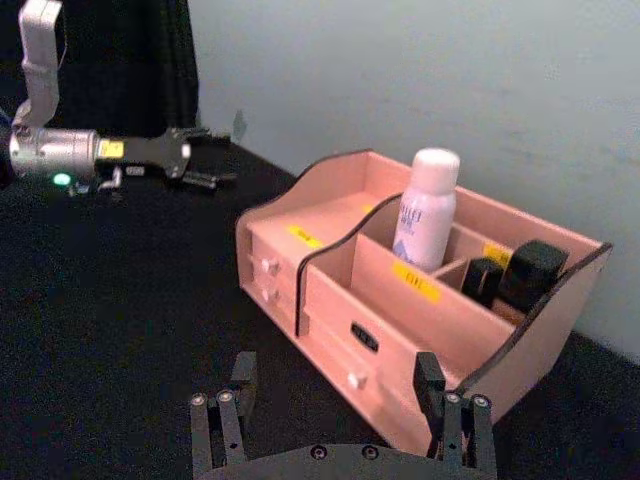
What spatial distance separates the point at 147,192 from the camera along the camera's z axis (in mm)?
674

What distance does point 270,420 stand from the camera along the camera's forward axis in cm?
31.3

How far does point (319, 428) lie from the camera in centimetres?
30.9

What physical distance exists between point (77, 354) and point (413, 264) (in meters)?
0.317

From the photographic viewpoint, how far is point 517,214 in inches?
13.91

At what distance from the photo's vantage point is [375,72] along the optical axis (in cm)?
55.6

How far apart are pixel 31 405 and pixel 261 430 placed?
0.188 m

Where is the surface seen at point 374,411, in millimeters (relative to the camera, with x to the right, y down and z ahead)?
(46, 138, 315)

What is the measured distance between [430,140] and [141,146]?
357mm

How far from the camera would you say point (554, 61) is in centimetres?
37.9

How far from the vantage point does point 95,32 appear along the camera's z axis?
86.3 centimetres

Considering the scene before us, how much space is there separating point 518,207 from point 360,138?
26.5 centimetres

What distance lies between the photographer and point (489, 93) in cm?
43.7

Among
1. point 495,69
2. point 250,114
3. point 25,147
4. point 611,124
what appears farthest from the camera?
point 250,114

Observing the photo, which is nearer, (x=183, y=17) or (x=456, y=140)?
(x=456, y=140)

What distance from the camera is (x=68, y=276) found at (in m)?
0.462

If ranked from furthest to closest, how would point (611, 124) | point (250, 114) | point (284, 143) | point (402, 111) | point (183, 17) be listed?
point (183, 17) → point (250, 114) → point (284, 143) → point (402, 111) → point (611, 124)

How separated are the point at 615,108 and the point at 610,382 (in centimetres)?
25.0

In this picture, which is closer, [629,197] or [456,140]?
[629,197]

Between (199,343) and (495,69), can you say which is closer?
(199,343)

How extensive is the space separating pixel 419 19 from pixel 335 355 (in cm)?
40.9

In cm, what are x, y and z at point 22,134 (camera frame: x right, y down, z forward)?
(-29.1, -10.5, 38.5)

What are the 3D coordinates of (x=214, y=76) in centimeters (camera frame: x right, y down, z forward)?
(-24.8, -39.5, 94.4)
